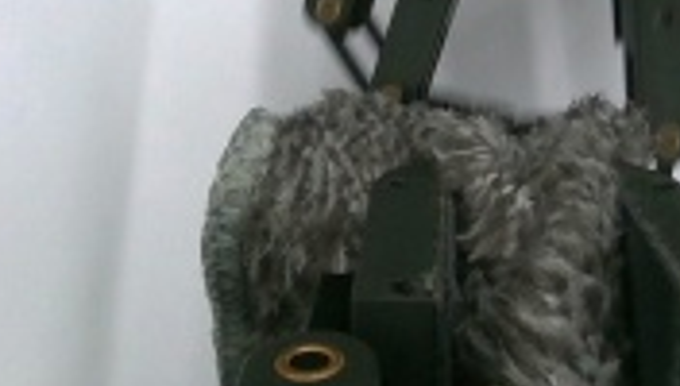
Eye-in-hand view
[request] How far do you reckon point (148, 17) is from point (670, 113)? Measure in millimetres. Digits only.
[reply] 218
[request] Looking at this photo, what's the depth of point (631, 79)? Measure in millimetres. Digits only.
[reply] 158
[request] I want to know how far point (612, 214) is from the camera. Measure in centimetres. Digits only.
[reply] 9.1
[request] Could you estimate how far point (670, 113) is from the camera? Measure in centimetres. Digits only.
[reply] 15.3
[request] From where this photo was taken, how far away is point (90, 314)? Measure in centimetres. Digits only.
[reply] 27.7
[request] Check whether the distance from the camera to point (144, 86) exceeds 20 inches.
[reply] No
